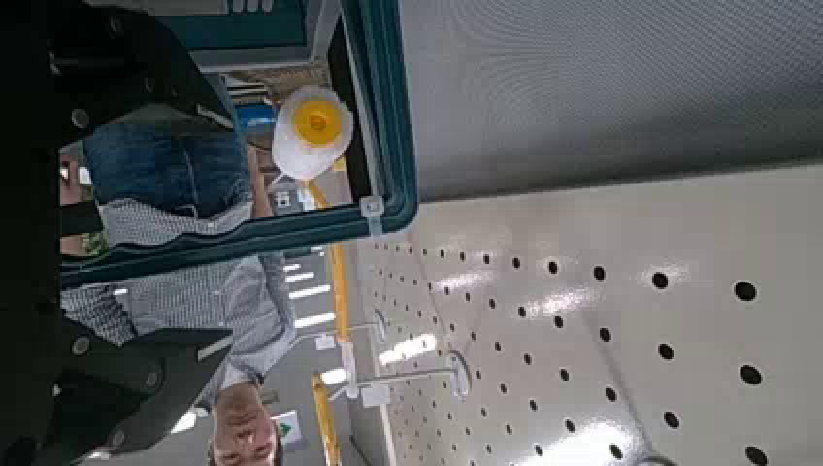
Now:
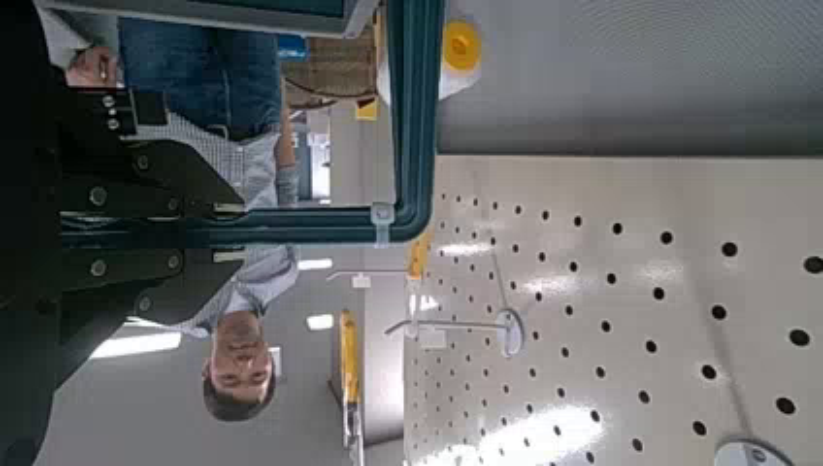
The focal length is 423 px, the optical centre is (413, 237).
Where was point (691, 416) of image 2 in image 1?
[608, 440]
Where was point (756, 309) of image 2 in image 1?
[630, 329]
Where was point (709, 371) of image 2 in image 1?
[610, 393]
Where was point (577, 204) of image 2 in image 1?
[486, 243]
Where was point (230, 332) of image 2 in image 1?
[228, 409]
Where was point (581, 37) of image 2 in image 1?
[467, 85]
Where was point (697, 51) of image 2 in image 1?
[552, 89]
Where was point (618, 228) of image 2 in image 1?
[516, 262]
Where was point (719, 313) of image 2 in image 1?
[605, 336]
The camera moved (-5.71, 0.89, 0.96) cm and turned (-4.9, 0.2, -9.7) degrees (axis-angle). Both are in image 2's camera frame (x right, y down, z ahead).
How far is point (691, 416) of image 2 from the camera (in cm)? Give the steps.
Same point in image 1: (608, 440)
Lens distortion: small
With the camera's turn undone = (608, 440) rotated by (4.9, -0.2, 9.7) degrees = (566, 425)
Shift in x = 566 - 691 = -125 px
Pixels from centre = 566 - 413 = 153 px
Depth = (focal length × move right - pixels from centre × move ahead) / shift = (423 × (-5.71) - 153 × 0.96) / (-125) = (-2415.33 - 146.88) / (-125) = -2562.21 / (-125) = 20.5 cm
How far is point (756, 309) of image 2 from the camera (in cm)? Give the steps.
Same point in image 1: (630, 329)
Lens distortion: small
With the camera's turn undone = (630, 329) rotated by (4.9, -0.2, 9.7) degrees = (609, 326)
Shift in x = 609 - 756 = -147 px
Pixels from centre = 609 - 413 = 196 px
Depth = (focal length × move right - pixels from centre × move ahead) / shift = (423 × (-5.71) - 196 × 0.96) / (-147) = (-2415.33 - 188.16) / (-147) = -2603.49 / (-147) = 17.7 cm
